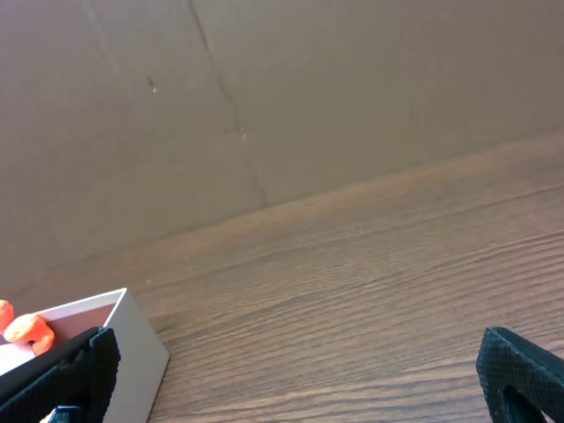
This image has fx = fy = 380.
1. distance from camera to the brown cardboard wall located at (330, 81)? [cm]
54.6 cm.
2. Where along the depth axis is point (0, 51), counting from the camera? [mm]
548 mm.
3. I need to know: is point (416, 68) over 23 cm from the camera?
Yes.
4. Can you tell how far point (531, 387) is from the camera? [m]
0.072 m.
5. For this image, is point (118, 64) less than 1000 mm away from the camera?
Yes.
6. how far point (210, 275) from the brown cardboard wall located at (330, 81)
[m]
0.320 m.
